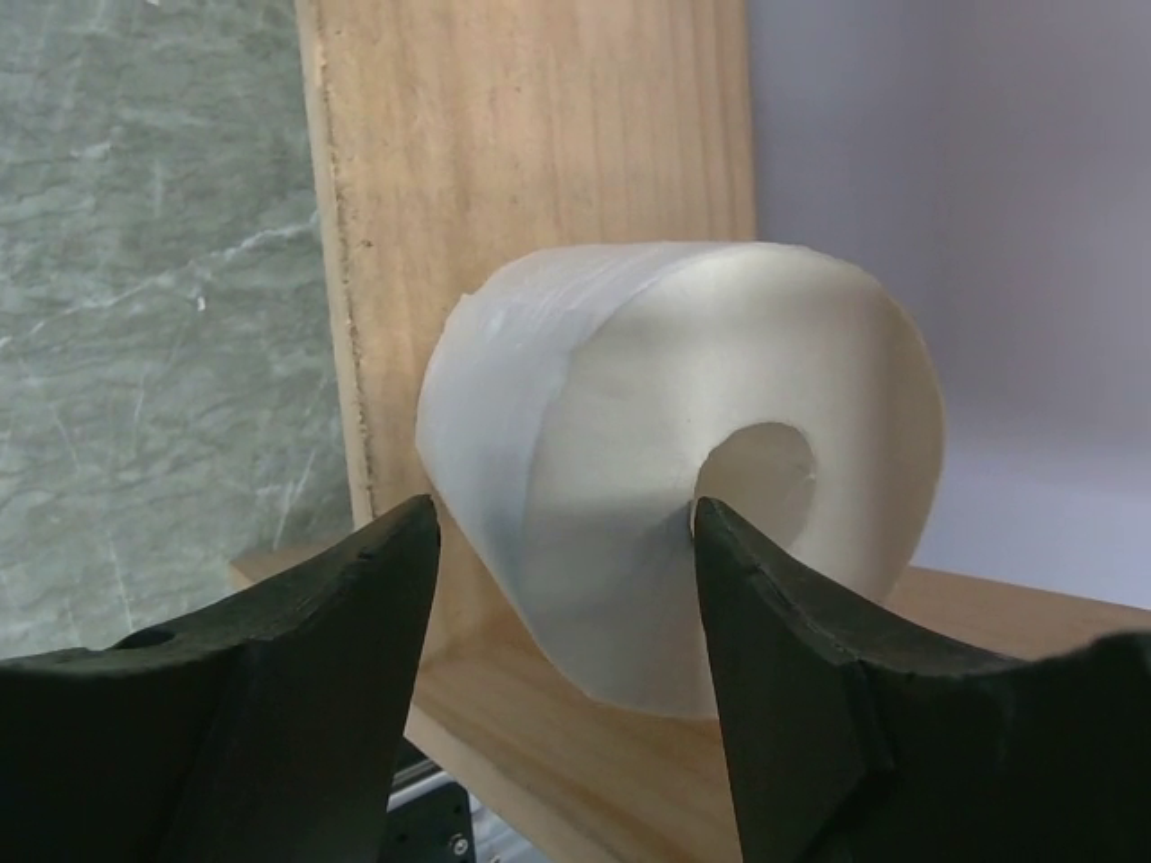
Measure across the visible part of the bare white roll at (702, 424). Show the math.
True span ~ 11.1 cm
Edges: (493, 571), (887, 296)
Span in the image = sqrt((887 - 493)**2 + (571 - 296)**2) = 480 px
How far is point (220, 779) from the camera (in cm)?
6.4
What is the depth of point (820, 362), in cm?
16.2
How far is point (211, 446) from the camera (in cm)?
38.0
